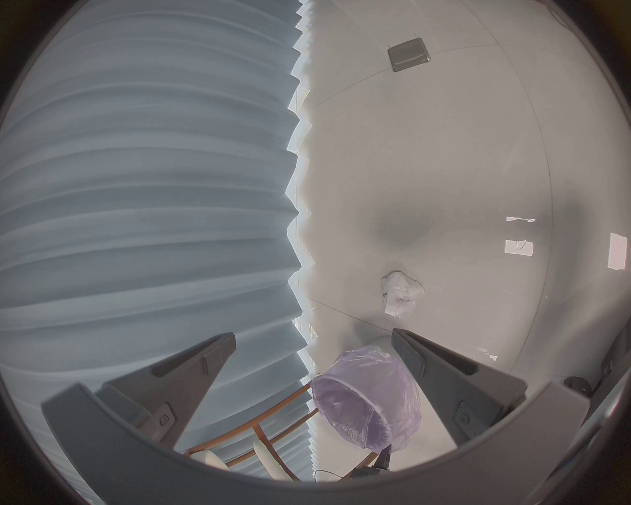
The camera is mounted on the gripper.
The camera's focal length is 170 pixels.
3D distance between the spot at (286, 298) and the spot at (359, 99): 0.741 meters
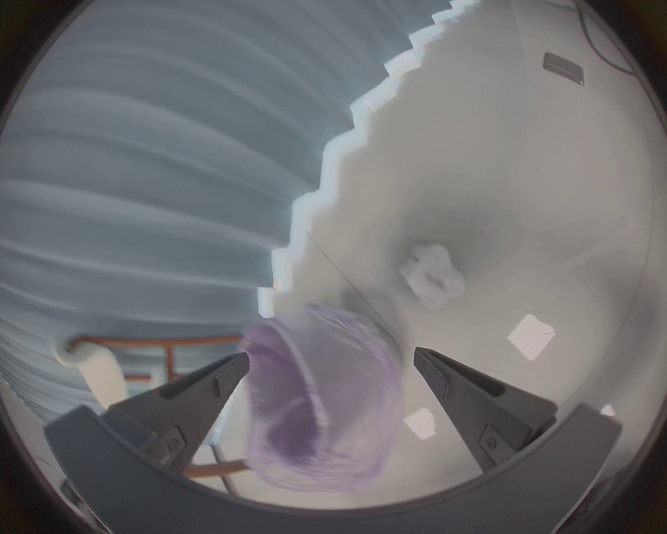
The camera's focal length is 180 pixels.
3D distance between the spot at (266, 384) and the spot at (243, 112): 0.555 meters
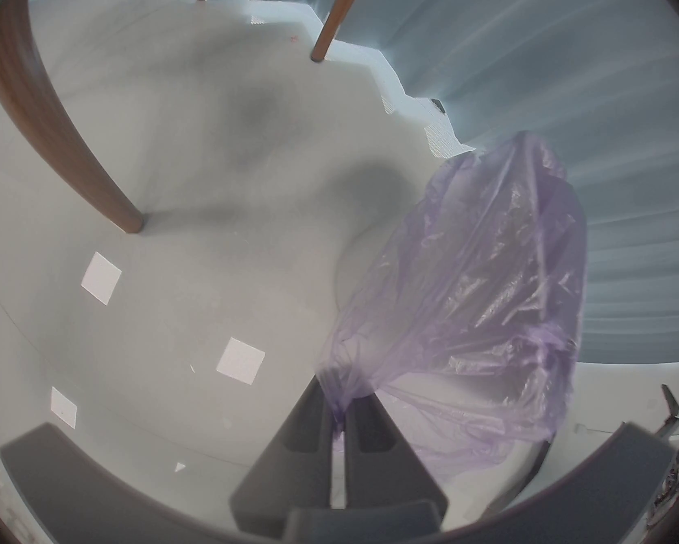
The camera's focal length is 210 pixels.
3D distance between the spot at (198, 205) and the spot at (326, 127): 0.236 meters
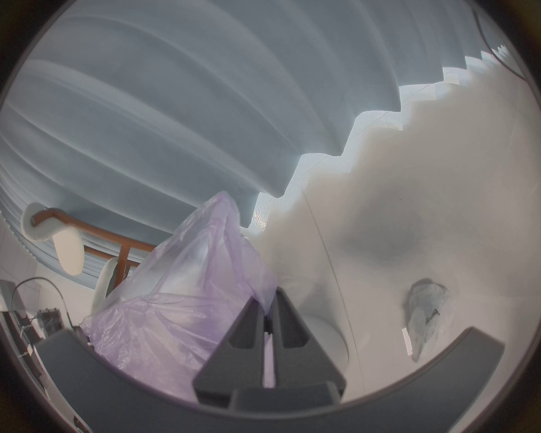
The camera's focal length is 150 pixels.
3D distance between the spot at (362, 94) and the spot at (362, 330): 0.523 meters
